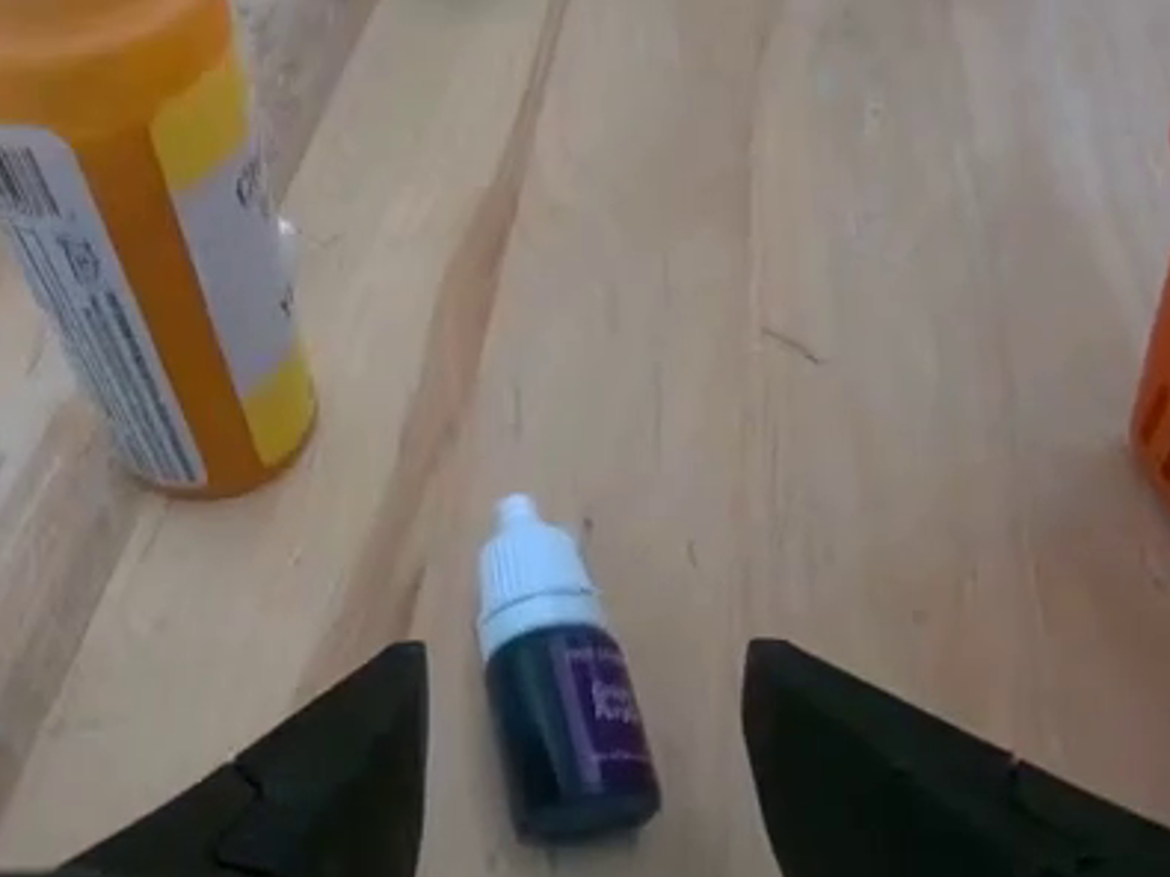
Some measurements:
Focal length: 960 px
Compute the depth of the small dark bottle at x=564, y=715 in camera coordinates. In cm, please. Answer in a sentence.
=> From where the picture was taken, the small dark bottle at x=564, y=715 is about 12.1 centimetres away.
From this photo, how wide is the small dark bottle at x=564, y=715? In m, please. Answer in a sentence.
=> The physical width of the small dark bottle at x=564, y=715 comes out to 0.018 metres.
